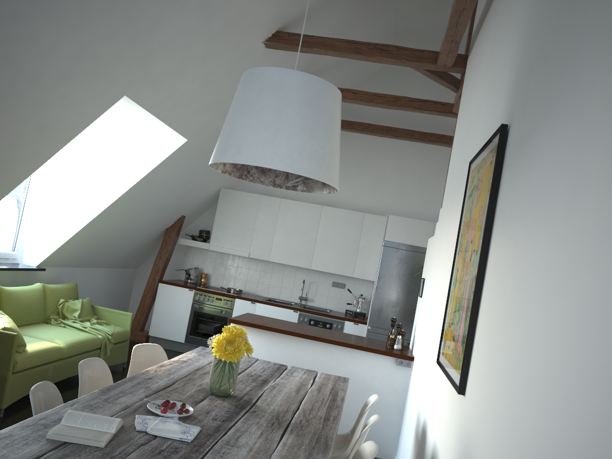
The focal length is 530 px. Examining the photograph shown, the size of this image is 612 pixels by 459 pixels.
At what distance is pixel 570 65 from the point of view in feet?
5.21

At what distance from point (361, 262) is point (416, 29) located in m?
3.14

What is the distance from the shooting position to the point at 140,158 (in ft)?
18.7

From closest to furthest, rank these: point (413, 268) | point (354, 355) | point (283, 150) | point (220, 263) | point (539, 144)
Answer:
point (539, 144), point (283, 150), point (354, 355), point (413, 268), point (220, 263)

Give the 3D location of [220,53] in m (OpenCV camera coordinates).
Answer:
(-0.75, -1.55, 4.65)

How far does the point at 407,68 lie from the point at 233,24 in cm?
414

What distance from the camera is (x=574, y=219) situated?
52.1 inches

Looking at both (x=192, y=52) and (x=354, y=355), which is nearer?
(x=192, y=52)

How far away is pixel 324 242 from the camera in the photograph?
7388 millimetres

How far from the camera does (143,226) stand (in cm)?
687

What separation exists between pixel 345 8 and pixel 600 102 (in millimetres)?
4694

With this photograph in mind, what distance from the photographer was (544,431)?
4.14 feet

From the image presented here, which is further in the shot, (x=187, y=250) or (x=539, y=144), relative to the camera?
(x=187, y=250)

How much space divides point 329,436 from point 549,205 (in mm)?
1496

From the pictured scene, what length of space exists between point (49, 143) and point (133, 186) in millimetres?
1626

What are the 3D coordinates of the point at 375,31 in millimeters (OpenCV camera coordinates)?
(860, -2467, 6600)

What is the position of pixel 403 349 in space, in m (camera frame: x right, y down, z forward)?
(0.91, 1.12, 4.91)

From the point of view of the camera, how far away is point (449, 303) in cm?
297

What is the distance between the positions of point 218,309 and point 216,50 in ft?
12.2

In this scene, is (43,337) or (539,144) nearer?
(539,144)

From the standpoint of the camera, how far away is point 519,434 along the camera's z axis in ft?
4.73

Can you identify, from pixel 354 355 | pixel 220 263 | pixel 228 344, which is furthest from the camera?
pixel 220 263

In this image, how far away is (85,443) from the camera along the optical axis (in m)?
1.86
